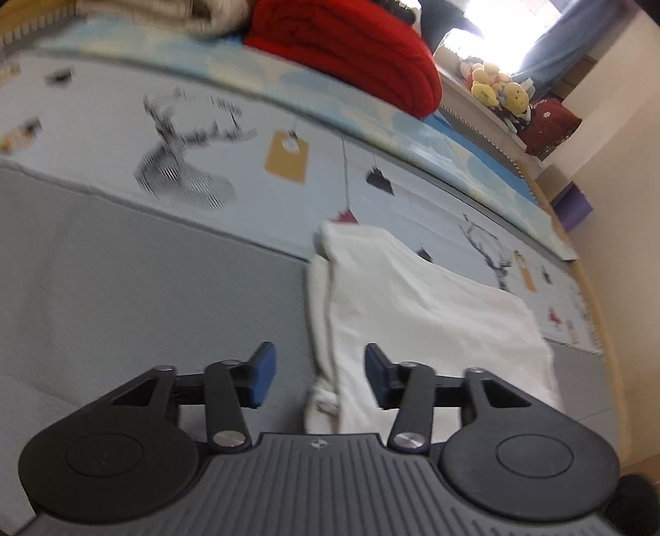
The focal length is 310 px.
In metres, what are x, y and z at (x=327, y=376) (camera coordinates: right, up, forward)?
(0.006, -0.097, 0.287)

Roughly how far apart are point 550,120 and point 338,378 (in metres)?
1.729

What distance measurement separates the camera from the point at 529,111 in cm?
118.0

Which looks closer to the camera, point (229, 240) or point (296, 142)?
point (229, 240)

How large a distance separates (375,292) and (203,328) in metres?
0.204

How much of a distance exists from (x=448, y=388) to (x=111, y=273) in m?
0.281

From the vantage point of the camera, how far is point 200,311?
266 millimetres

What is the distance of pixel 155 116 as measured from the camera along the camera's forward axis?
35.7 cm

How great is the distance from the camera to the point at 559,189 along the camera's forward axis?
1.271 metres

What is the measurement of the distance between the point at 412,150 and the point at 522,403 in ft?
2.217

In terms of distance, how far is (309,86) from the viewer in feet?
1.979

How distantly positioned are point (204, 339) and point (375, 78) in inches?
30.30

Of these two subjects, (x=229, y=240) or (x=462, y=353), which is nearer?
(x=229, y=240)

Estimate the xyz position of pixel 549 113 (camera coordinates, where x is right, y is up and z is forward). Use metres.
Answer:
(1.220, 0.875, 1.132)

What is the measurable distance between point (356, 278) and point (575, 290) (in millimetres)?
1019

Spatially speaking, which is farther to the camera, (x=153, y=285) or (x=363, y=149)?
(x=363, y=149)

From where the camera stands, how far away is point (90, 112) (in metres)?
0.305

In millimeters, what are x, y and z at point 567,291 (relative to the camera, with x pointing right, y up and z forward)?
(824, -52, 787)

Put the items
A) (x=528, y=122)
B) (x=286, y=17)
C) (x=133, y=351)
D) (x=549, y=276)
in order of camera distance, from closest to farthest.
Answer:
(x=133, y=351) → (x=286, y=17) → (x=549, y=276) → (x=528, y=122)

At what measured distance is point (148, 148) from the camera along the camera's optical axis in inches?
12.86

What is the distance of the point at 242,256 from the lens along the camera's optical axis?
31.7 cm

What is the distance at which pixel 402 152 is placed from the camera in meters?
0.609

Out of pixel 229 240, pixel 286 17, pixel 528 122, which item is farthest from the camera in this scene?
pixel 528 122
